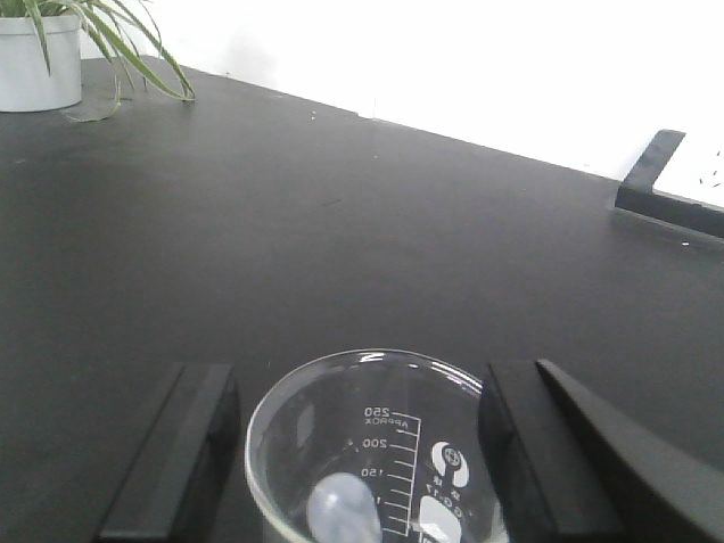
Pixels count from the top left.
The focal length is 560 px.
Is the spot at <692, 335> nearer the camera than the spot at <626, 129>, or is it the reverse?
spot at <692, 335>

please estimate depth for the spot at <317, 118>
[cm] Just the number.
85

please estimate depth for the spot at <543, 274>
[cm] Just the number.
44

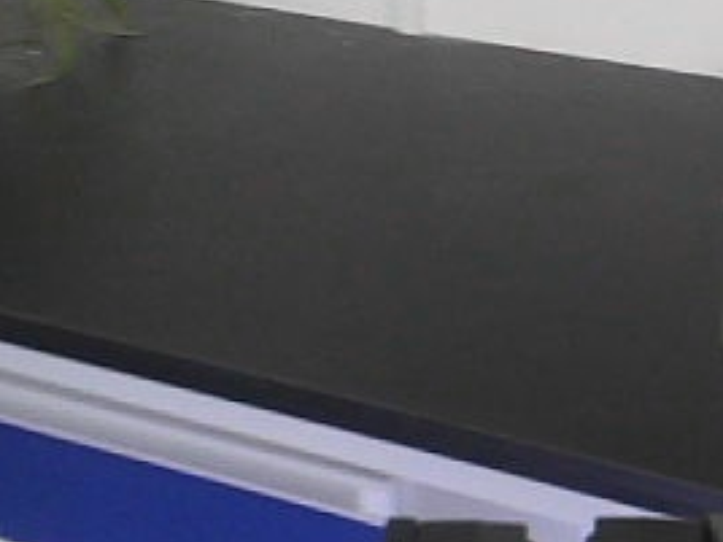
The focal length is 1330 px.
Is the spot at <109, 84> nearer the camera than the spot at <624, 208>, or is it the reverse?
spot at <624, 208>

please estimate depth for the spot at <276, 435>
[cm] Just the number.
79

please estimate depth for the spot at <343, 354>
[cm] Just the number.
80

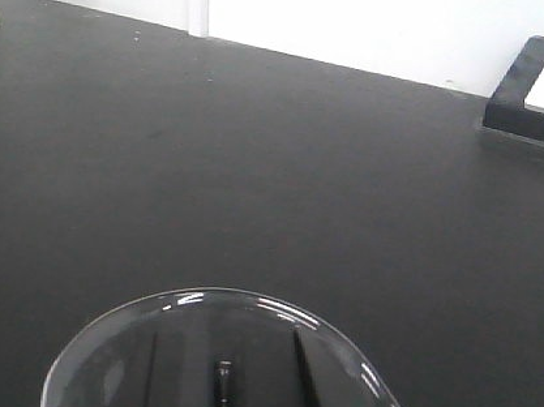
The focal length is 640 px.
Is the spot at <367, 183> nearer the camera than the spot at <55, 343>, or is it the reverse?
spot at <55, 343>

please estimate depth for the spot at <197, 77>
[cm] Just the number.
70

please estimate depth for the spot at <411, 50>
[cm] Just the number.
71

